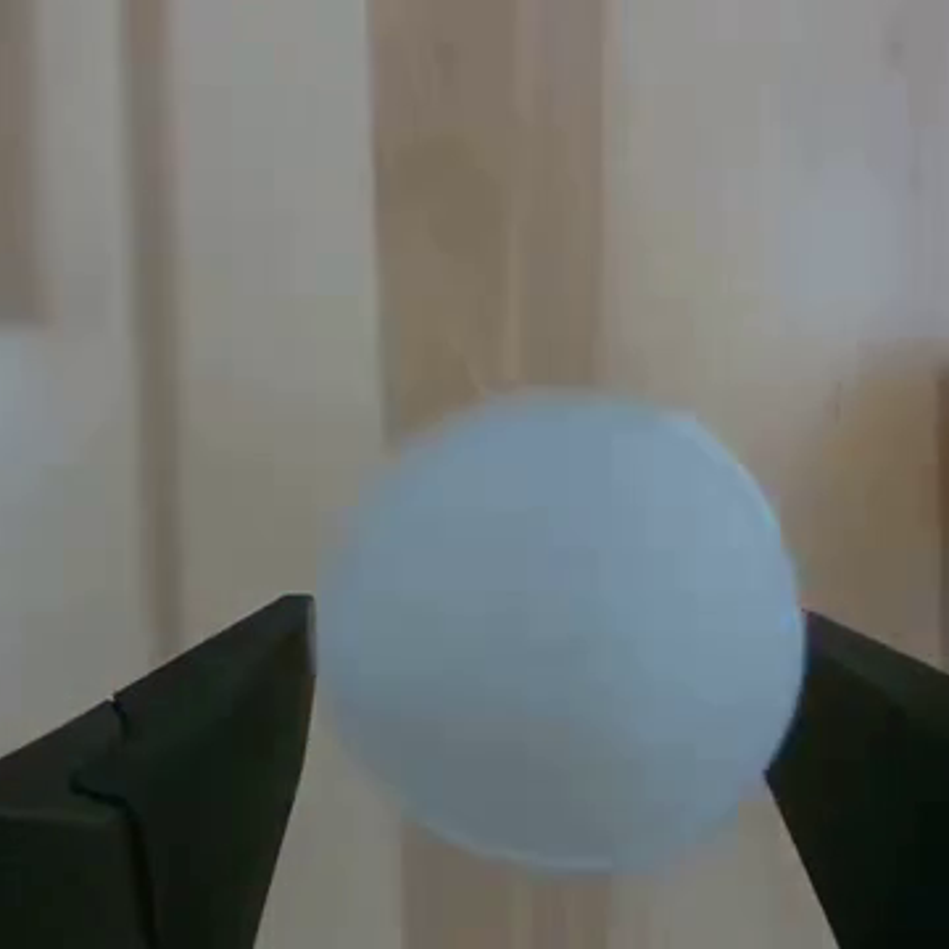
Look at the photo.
1. Is the fingertip distance to the white cap near x=562, y=628 shorter than 6 cm?
yes
